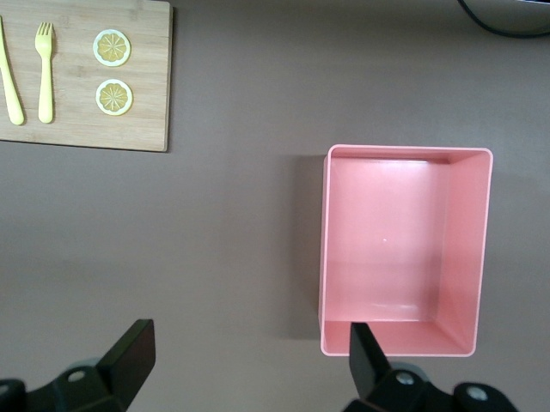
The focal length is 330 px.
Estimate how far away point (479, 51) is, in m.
0.564
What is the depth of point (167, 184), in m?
0.581
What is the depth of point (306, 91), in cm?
56.8
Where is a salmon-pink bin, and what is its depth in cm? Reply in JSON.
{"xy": [404, 248], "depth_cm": 60.2}
